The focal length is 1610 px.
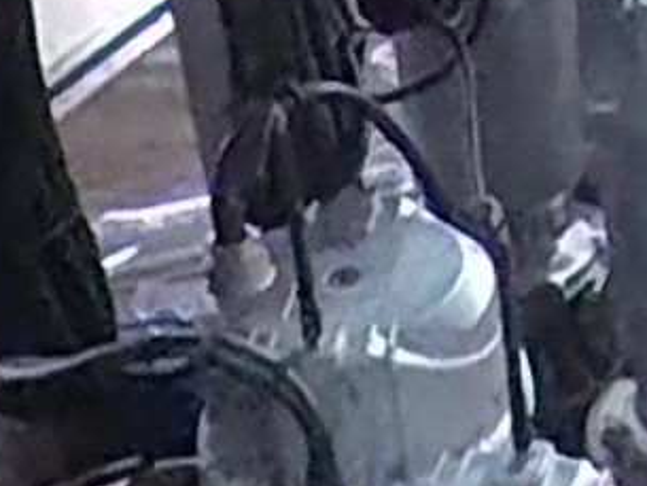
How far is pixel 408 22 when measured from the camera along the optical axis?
0.973 meters

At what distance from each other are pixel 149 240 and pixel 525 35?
50.6 centimetres

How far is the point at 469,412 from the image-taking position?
0.606 metres

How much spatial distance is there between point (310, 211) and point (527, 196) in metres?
0.485

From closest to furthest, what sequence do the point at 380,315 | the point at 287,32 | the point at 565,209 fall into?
the point at 380,315 → the point at 287,32 → the point at 565,209

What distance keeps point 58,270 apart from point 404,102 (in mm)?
454

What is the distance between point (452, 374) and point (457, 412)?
0.063 ft

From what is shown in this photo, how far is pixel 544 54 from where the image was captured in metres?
1.081

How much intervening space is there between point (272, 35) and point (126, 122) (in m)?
1.193

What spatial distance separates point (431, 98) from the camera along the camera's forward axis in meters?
1.006

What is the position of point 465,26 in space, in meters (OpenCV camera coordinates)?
(0.086, -0.131, 0.964)

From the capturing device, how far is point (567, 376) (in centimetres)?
116.3

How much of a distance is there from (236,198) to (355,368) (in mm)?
84

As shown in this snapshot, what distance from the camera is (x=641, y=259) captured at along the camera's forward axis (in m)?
0.846

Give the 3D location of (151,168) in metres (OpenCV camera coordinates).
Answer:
(-0.204, -0.089, 1.920)

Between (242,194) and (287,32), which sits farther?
(287,32)

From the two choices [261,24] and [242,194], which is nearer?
[242,194]

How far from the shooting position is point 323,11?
741 mm

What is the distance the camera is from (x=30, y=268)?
0.606m

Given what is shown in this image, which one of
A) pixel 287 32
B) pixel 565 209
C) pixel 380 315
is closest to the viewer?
pixel 380 315

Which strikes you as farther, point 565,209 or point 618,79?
point 565,209

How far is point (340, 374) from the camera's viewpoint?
1.928 ft

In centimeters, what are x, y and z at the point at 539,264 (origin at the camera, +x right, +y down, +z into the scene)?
(15.2, 1.5, 112.8)
